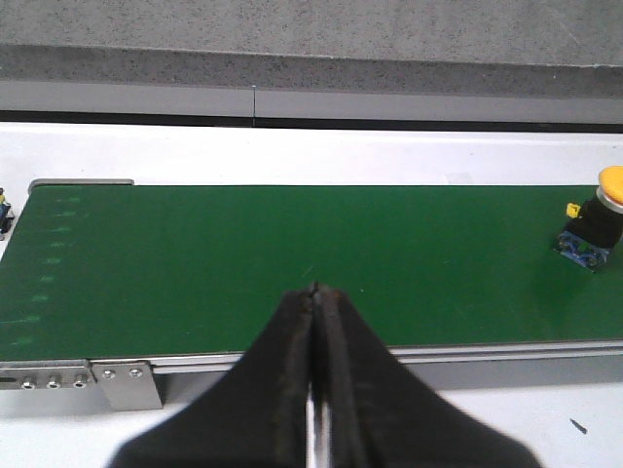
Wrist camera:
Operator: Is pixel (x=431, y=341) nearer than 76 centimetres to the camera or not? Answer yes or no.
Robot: yes
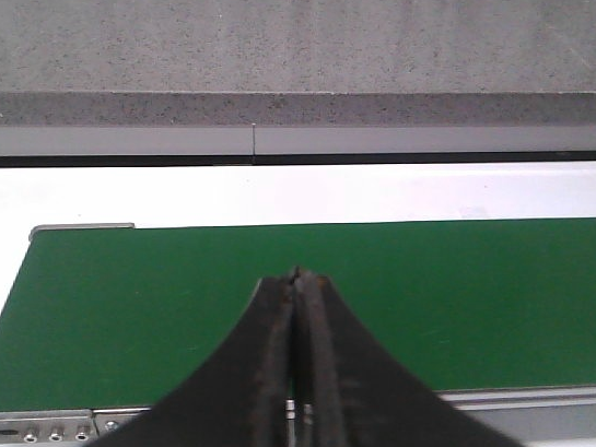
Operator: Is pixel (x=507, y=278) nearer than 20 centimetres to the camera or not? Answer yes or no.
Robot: no
